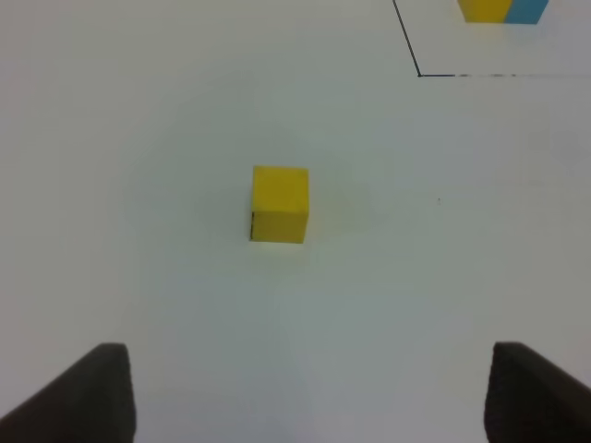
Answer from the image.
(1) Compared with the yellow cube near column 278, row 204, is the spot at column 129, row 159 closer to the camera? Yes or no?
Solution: no
